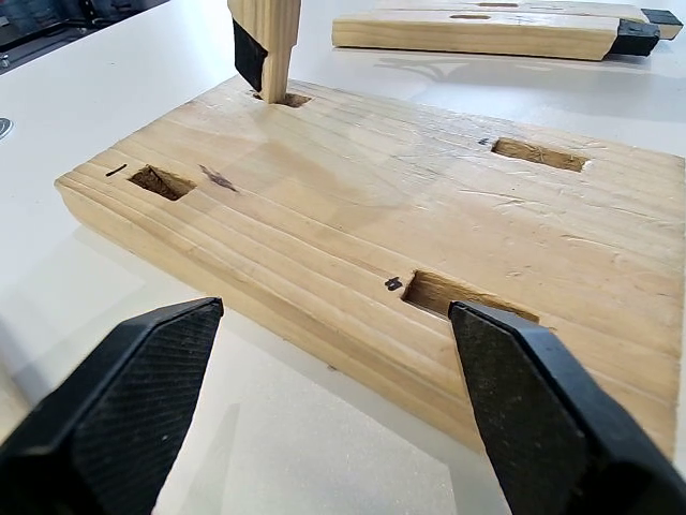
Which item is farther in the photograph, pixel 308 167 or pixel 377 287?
pixel 308 167

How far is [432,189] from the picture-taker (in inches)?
5.33

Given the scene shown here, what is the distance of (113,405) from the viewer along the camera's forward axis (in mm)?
55

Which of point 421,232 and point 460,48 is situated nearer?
point 421,232

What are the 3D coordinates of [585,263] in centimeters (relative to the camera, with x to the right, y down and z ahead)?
(8.0, -0.6, 10.8)

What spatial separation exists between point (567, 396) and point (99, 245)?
19.7 cm

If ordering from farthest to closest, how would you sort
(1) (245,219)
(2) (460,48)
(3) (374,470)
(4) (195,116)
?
(2) (460,48)
(4) (195,116)
(1) (245,219)
(3) (374,470)

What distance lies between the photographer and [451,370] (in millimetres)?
88

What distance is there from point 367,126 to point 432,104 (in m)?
0.096

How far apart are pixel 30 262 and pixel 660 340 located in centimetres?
25.4

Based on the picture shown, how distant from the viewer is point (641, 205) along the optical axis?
0.124 m

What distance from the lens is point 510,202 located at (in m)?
0.128

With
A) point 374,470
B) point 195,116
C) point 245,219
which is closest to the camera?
point 374,470

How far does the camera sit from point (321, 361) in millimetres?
120

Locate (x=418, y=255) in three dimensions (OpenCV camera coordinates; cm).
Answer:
(2.6, -0.9, 11.3)

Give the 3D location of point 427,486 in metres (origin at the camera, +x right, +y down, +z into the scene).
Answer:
(0.024, 0.059, 0.095)

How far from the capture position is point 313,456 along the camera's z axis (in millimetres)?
101

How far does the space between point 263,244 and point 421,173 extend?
0.249 feet

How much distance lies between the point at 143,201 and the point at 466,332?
5.40 inches

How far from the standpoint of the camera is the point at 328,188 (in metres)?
0.140

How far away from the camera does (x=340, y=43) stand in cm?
31.1

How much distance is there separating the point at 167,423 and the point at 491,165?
0.150 metres
